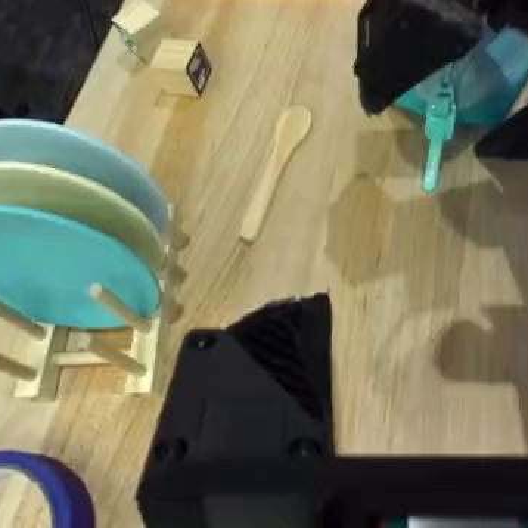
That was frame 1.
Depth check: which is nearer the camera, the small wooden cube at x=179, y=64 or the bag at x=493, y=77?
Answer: bag
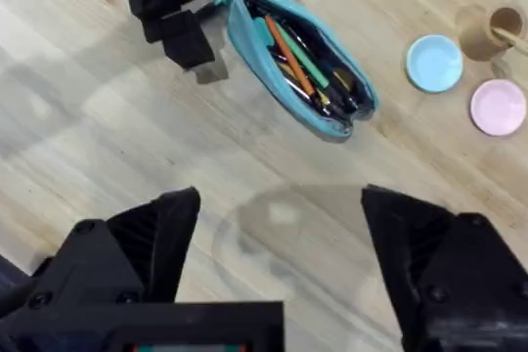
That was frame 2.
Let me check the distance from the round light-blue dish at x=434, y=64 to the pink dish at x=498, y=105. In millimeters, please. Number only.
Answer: 109
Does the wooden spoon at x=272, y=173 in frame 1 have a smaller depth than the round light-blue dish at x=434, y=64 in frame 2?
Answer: yes
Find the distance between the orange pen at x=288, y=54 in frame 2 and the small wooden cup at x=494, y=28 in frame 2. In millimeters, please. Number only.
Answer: 272
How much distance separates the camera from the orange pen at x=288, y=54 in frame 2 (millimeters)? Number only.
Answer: 457
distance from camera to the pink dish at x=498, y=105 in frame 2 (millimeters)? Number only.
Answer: 505
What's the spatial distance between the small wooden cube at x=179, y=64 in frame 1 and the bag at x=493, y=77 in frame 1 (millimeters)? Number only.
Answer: 222
